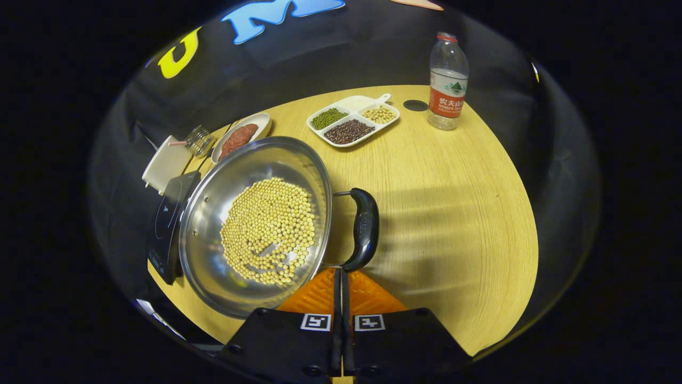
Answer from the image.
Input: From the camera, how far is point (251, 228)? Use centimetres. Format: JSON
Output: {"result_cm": 22.5}
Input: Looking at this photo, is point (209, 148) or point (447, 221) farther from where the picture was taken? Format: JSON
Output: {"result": "point (209, 148)"}
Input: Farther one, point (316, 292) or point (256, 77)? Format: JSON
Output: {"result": "point (256, 77)"}
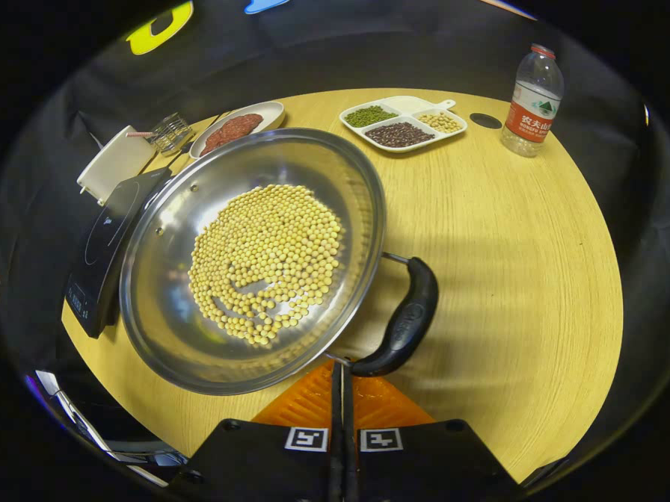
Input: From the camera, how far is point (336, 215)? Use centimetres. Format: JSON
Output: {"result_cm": 21.4}
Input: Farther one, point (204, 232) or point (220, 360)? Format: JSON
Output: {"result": "point (204, 232)"}
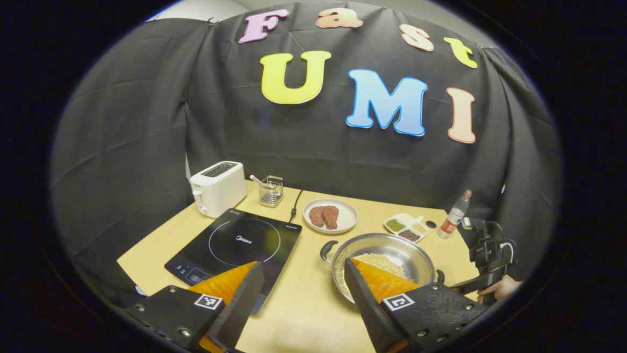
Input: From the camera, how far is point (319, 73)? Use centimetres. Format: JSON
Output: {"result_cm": 49.5}
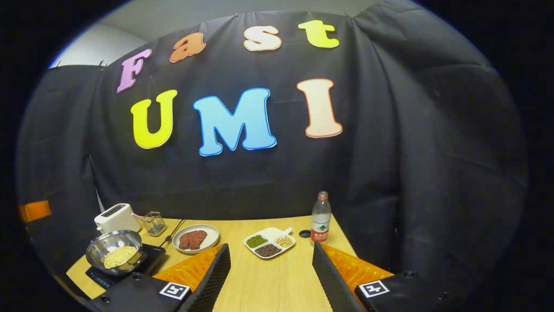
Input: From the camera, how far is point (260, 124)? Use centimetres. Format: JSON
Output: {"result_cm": 73.8}
